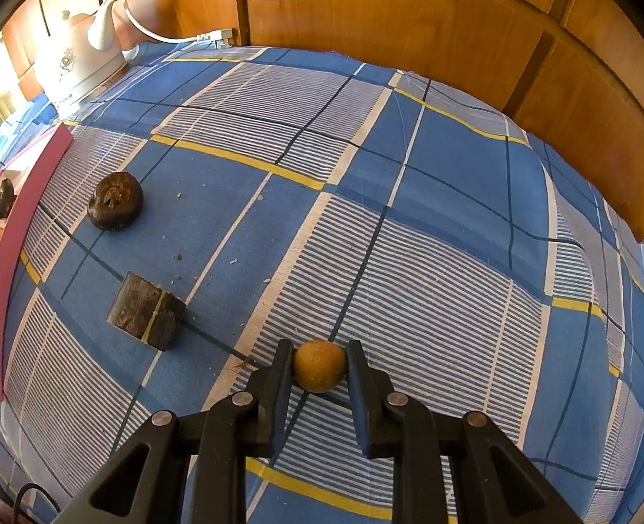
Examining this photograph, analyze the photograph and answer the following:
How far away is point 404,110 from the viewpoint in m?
0.21

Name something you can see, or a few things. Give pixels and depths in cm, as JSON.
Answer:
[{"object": "small round tan fruit", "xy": [319, 365], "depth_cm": 10.4}, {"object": "dark round fruit", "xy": [115, 200], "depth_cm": 12.9}, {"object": "blue checked cloth", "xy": [411, 234], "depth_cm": 15.1}, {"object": "dark block", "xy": [146, 310], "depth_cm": 9.4}]

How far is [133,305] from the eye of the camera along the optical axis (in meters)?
0.09

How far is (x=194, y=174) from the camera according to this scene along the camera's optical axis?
0.536 feet

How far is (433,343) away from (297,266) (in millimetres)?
81

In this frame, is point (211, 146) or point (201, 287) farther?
point (211, 146)

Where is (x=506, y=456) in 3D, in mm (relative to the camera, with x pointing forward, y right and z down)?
(45, 52, 52)

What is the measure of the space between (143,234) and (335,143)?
145 mm

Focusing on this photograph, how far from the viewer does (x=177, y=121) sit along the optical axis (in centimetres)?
19.0

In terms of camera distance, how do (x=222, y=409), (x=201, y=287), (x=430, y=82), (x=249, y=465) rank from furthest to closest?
(x=430, y=82), (x=201, y=287), (x=249, y=465), (x=222, y=409)

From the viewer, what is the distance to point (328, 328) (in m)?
0.12

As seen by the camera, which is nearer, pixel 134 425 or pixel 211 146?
pixel 134 425

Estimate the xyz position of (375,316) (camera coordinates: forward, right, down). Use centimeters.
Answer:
(12.9, 2.7, 2.7)

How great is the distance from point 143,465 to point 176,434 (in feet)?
0.05

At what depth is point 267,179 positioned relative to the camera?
16.2 centimetres

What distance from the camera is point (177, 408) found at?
0.10m

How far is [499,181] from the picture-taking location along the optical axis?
179mm

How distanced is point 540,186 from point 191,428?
0.28 meters
